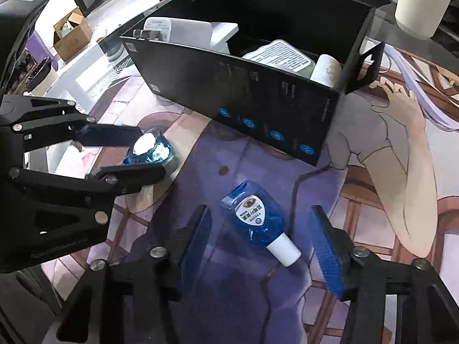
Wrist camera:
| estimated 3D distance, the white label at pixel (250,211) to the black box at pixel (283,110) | 6 cm |
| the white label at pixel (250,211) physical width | 2 cm |
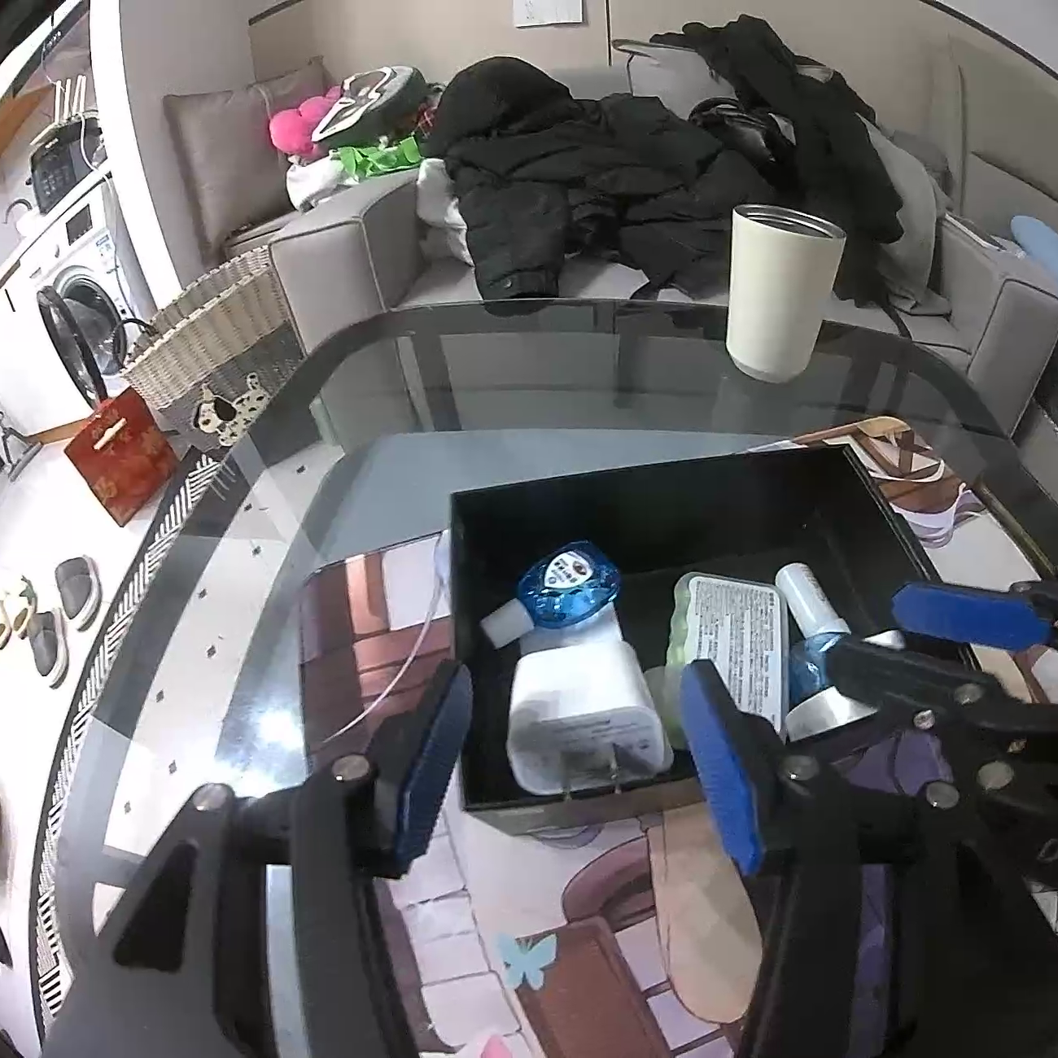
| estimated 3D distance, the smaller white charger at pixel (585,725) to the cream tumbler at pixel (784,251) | 31 cm |
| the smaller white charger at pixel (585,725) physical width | 4 cm |
